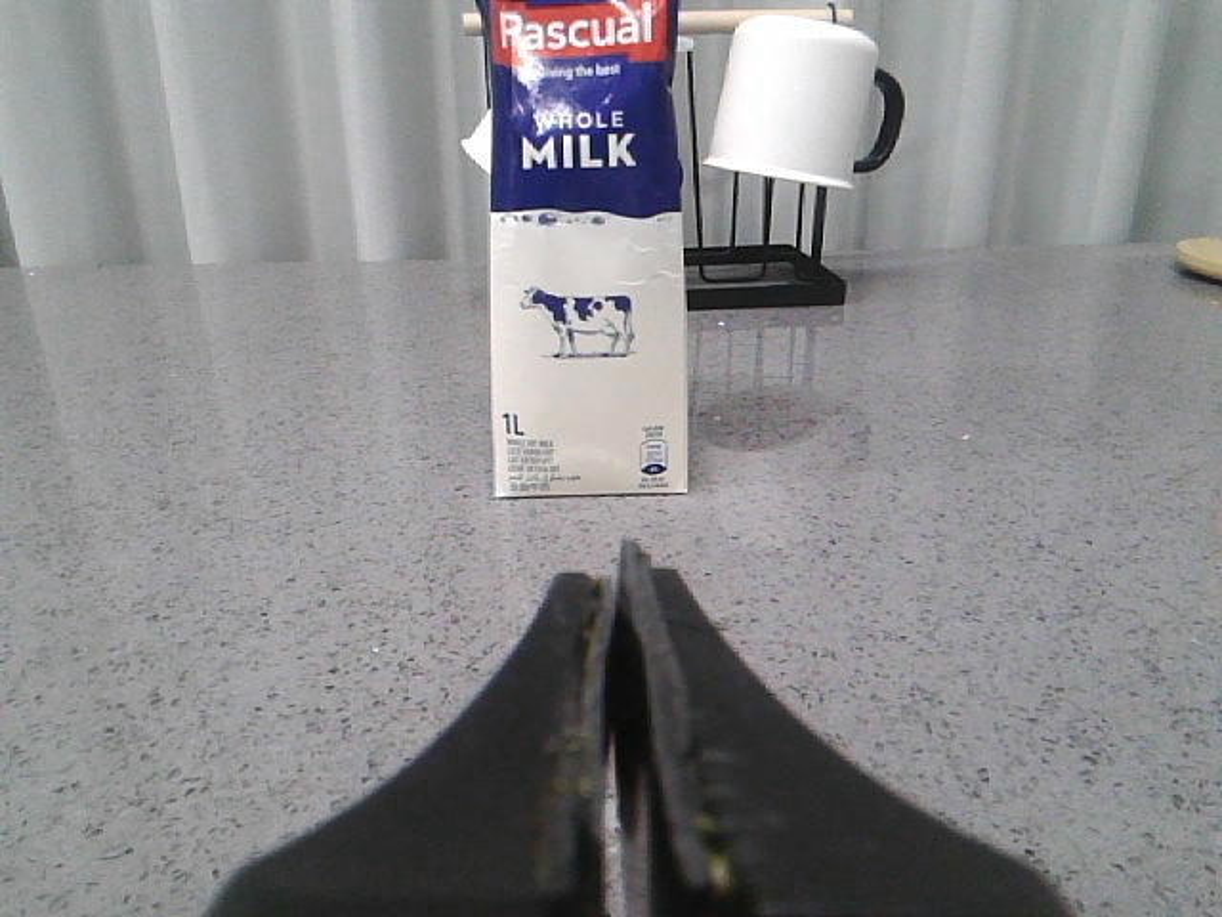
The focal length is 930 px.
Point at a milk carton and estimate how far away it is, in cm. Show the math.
Position in the image: (587, 268)
Opposite edges: (490, 250), (683, 244)
Span in the image = sqrt((683 - 490)^2 + (250 - 244)^2) = 193 px
Physical span ≈ 6.5 cm
Distance from the camera = focal length * physical span / span in the image = 930 * 6.5 / 193 = 31.3 cm
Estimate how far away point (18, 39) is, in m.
0.693
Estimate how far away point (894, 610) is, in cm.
28.6
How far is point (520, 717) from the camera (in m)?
0.081
